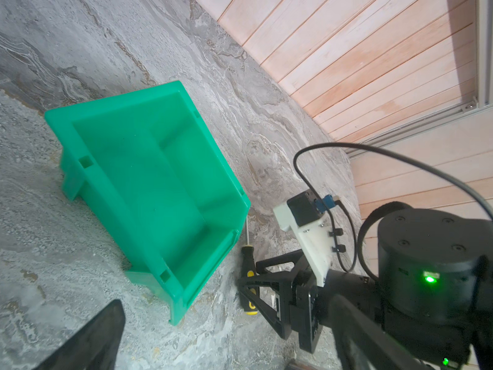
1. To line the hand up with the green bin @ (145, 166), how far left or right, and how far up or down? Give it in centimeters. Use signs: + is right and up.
-9, 0
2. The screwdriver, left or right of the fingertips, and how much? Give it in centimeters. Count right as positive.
3
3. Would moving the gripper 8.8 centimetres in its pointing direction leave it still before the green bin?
yes
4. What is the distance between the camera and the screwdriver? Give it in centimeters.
28
